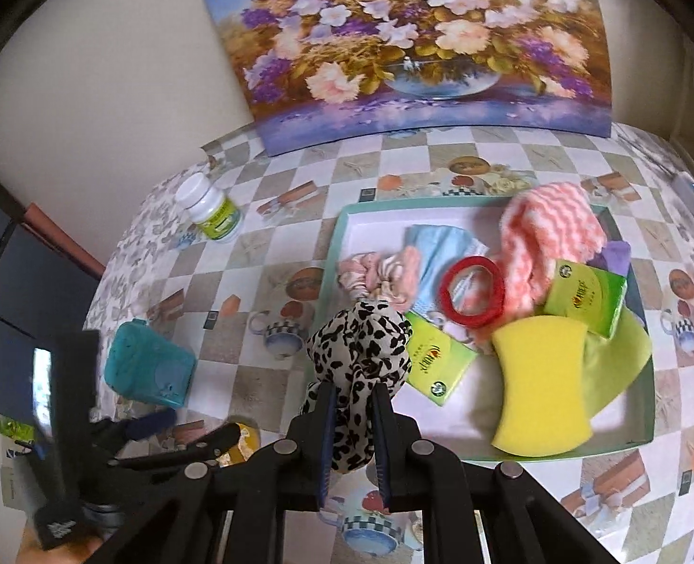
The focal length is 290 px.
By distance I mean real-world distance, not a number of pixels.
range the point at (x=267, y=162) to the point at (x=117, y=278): 422 mm
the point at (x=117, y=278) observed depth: 505 mm
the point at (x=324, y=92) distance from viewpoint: 383 mm
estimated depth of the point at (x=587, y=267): 167 mm
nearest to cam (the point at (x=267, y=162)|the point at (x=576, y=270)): the point at (x=576, y=270)
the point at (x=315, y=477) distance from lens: 64 mm
